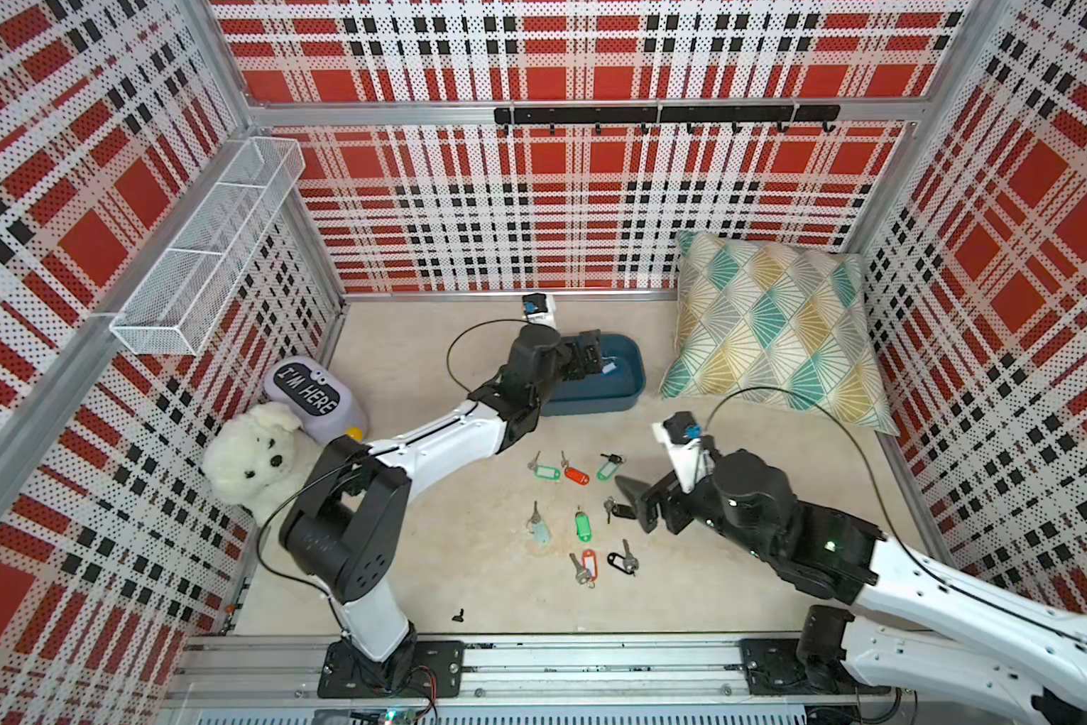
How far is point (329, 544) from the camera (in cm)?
47.1
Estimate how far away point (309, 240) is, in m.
1.11
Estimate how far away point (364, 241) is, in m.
1.17
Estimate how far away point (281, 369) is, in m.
0.97
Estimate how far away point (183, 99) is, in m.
0.79
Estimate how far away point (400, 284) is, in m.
1.28
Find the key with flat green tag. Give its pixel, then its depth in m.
(549, 473), 0.949 m
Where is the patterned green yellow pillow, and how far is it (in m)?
(742, 326), 0.968 m
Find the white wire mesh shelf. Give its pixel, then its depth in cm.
(178, 305), 70.1 cm
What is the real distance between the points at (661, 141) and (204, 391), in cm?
90.0
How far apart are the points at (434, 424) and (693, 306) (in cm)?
63.4
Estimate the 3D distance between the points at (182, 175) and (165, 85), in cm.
12.3
